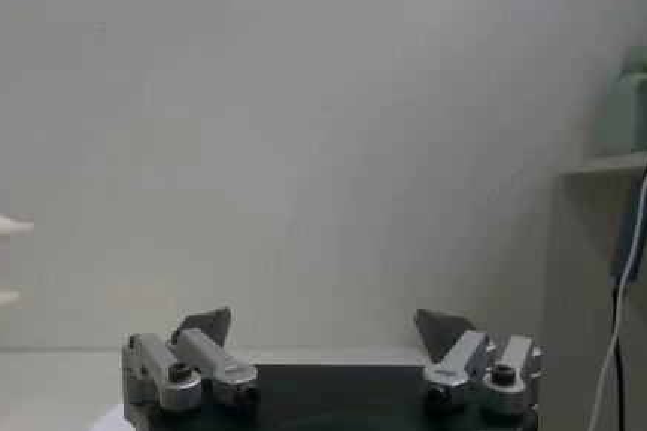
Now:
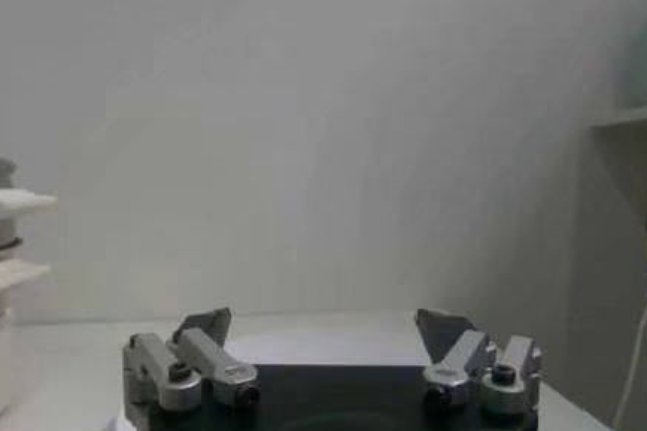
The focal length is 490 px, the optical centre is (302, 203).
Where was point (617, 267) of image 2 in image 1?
[585, 311]
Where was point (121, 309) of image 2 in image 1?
[92, 337]
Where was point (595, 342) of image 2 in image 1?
[563, 385]
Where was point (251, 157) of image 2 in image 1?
[230, 190]
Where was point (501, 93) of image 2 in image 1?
[475, 138]
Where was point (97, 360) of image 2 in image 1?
[63, 389]
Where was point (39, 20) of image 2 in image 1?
[29, 48]
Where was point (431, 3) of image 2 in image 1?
[410, 51]
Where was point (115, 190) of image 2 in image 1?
[94, 217]
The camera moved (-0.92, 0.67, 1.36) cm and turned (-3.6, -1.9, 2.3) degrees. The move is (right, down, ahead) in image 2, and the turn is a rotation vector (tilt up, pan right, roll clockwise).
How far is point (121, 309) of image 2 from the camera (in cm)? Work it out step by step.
In image 1: (92, 337)
Lens distortion: small
With the camera's turn undone = (92, 337) rotated by (3.6, 1.9, -2.3) degrees = (119, 311)
Shift in x = 119 - 121 = -2 px, too small to triangulate
Estimated depth: about 71.0 cm
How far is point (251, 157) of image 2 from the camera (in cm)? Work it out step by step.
In image 1: (230, 190)
Lens distortion: small
With the camera's turn undone = (230, 190) rotated by (3.6, 1.9, -2.3) degrees = (245, 162)
Shift in x = 245 - 251 = -6 px, too small to triangulate
Estimated depth: about 71.8 cm
